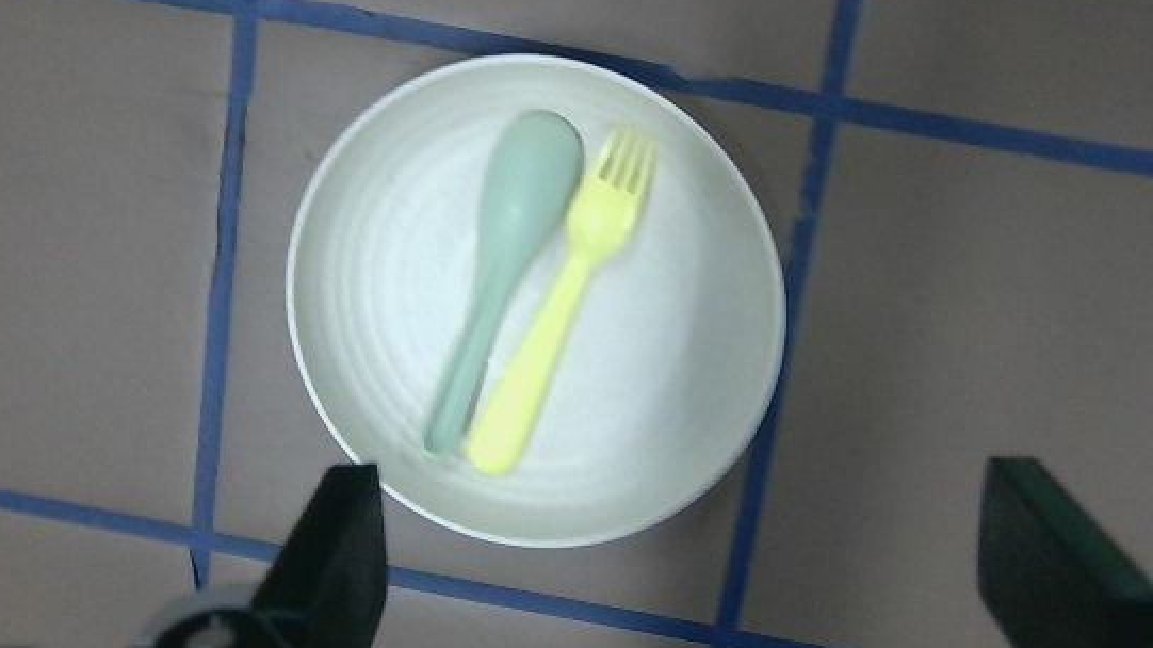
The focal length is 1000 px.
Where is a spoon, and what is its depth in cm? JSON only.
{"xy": [536, 163], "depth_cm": 39.3}
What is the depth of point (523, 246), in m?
0.400
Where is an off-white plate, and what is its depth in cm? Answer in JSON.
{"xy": [668, 369], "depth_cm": 42.6}
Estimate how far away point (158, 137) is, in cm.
41.3
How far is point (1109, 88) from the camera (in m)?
0.393
